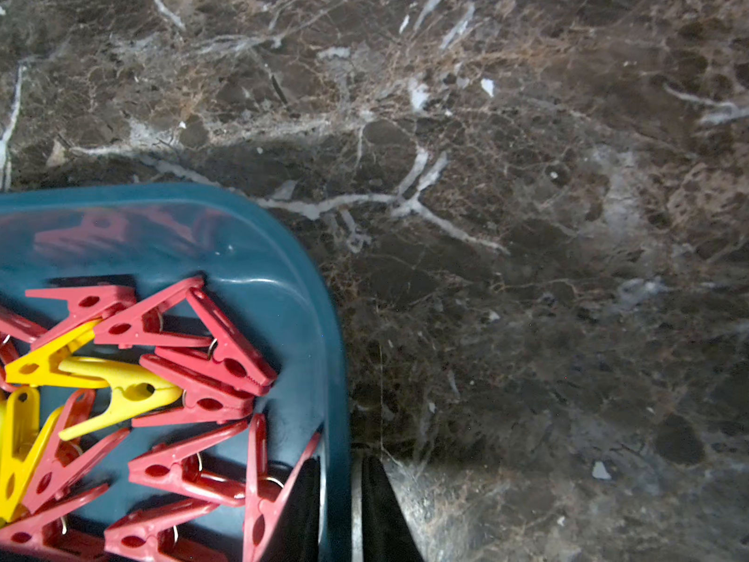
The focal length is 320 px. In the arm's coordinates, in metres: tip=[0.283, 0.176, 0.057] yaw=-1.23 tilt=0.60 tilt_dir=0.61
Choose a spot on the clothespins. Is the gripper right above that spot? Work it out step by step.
Clothespins: at (185, 375)
Spot straight below the gripper: (340, 469)
Error right in the image: about -0.073 m
Error up in the image: about 0.019 m
Image right, in the arm's axes = (cos(yaw), sin(yaw)) = (cos(-1.23), sin(-1.23)) = (0.334, -0.942)
Image up, in the arm's axes = (-sin(yaw), cos(yaw)) = (0.942, 0.334)
Move = error right * image right + error up * image up = -0.073 * (0.334, -0.942) + 0.019 * (0.942, 0.334) = (-0.006, 0.075) m
Goal = tip + move = (0.283, 0.176) + (-0.006, 0.075) = (0.277, 0.251) m
Length of the move = sqrt((-0.006)^2 + 0.075^2) = 0.075 m
Lined up (within 0.02 m)? 0.075 >= 0.02, so no
